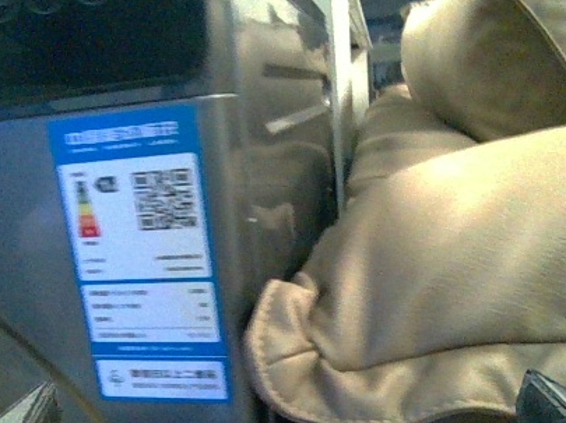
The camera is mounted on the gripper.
Query: the depth at the surface at (28, 302) in cm? Format: JSON
Result: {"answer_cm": 25.1}
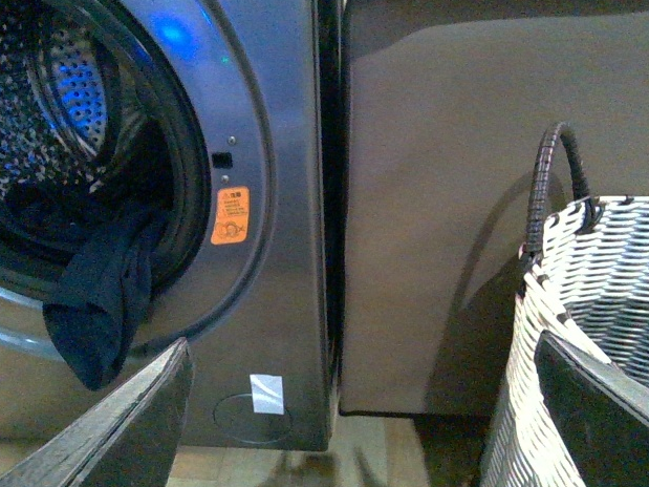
Query: the depth at the woven basket at (603, 300) in cm? Format: JSON
Result: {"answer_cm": 37.1}
